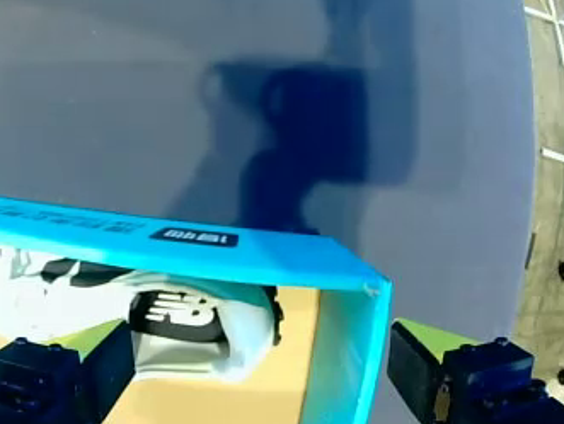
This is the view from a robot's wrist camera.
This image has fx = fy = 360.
<question>does the surface at column 530, row 315 sit closer to the lens than the surface at column 472, row 205 does</question>
<answer>no</answer>
<question>What's the depth of the surface at column 452, row 114 in this frame in inches? No need to be exact.</question>
<answer>approximately 13 inches</answer>
<question>Estimate the distance between the camera and the surface at column 442, row 212. (Unit: inches) No need to be exact.</question>
<answer>approximately 13 inches</answer>
<question>what depth is the surface at column 230, row 50 at
(Unit: inches) No need to be exact.</question>
<answer>approximately 12 inches</answer>
<question>I'm checking: the surface at column 343, row 171 further than 8.5 inches from the camera?</question>
<answer>yes</answer>
<question>Work out how far the surface at column 442, row 212 is from the surface at column 452, row 114. (Unit: inches) No need to be exact.</question>
<answer>approximately 4 inches</answer>
<question>Tell me the distance from the viewpoint to the surface at column 515, row 65. (Unit: inches) No need to be exact.</question>
<answer>approximately 13 inches</answer>
